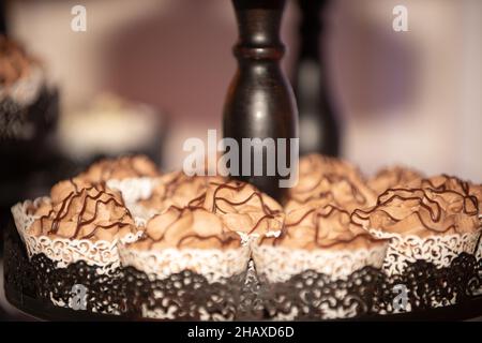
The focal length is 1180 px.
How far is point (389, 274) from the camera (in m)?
0.704
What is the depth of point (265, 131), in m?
0.755
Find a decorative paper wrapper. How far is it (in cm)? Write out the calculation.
Pixel: (317, 281)
Edges: (261, 283), (381, 276)
Apparent span = √((381 - 261)² + (283 - 276)²) = 120 px
Actual span ≈ 6.8 cm
Depth = focal length · actual span / apparent span = 1180 · 6.8 / 120 = 66.9 cm
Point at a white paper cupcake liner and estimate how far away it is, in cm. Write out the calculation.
Pixel: (314, 261)
Edges: (255, 263), (383, 258)
Apparent span = √((383 - 255)² + (263 - 258)²) = 128 px
Actual span ≈ 7.3 cm
Depth = focal length · actual span / apparent span = 1180 · 7.3 / 128 = 67.3 cm
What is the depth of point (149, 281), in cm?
66.7
